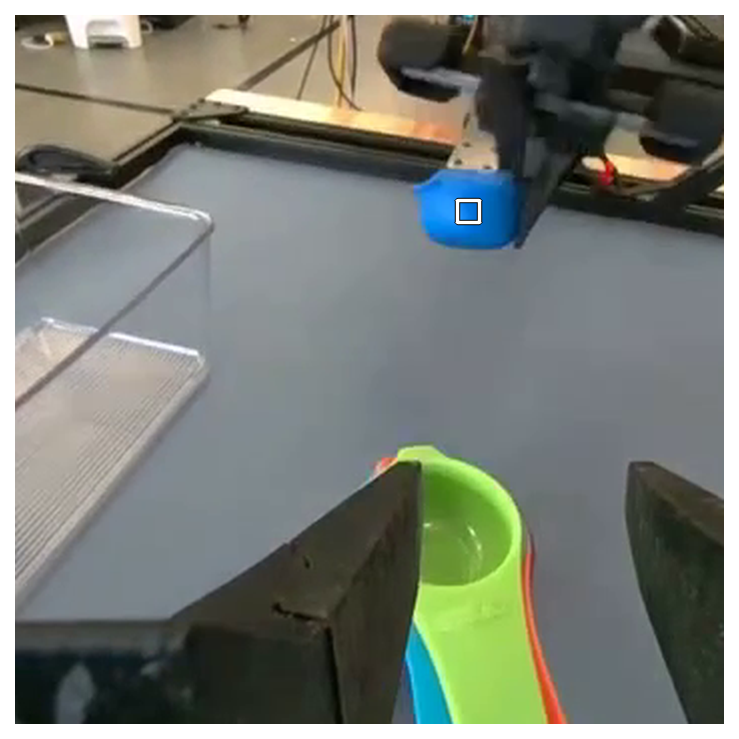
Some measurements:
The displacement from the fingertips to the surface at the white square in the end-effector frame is 1.0 cm left, 1.9 cm up and 26.1 cm forward.
